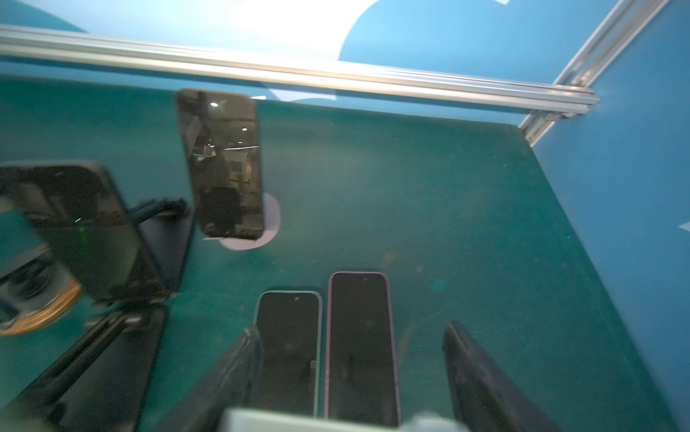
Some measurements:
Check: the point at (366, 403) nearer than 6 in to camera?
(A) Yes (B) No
B

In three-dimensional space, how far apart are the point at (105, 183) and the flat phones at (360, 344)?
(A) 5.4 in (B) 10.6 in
B

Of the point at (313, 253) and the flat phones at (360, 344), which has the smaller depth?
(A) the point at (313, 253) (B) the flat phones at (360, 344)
B

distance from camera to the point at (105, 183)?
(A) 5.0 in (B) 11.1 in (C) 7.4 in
C

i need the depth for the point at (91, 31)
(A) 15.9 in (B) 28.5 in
A

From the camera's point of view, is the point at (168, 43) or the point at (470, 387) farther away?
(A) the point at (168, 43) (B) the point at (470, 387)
A

